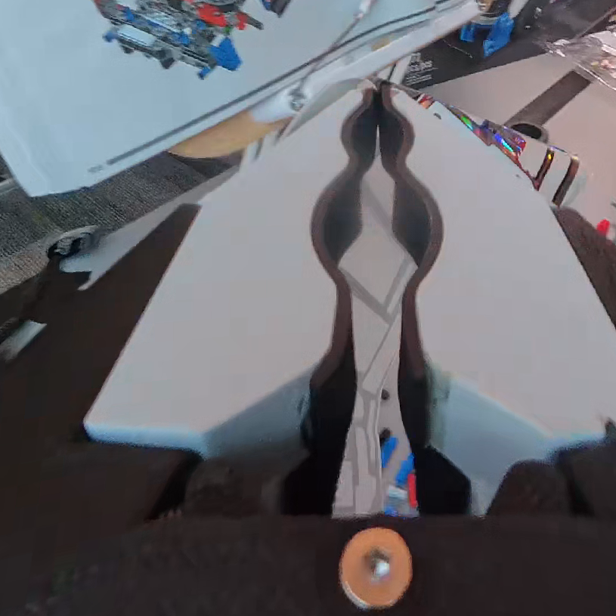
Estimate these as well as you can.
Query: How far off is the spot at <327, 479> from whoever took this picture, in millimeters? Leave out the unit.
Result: 347
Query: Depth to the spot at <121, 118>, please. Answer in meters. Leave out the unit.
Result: 0.259
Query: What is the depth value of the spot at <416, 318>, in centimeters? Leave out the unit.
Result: 7.9
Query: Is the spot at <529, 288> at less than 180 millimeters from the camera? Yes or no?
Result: yes
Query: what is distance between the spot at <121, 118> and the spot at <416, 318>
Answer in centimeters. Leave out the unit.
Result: 21.9
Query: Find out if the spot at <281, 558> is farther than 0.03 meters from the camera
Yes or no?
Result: yes
